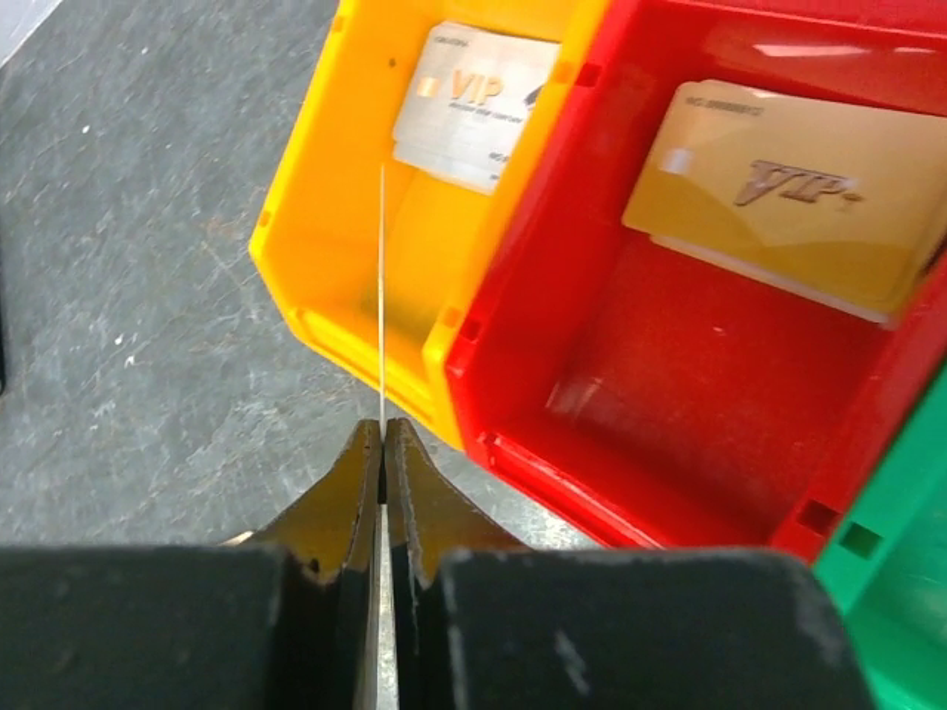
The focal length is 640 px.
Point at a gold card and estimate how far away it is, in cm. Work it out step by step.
Location: (796, 185)
Endpoints: (768, 281), (833, 103)
Size in the image = √((833 - 768)² + (281 - 103)²) = 189 px
Actual size ≈ 5.6 cm
Distance from the camera = focal length × actual size / size in the image = 640 × 5.6 / 189 = 19.0 cm
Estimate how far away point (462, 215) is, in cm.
31.5
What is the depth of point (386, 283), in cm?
33.9
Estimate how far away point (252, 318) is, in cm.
40.7
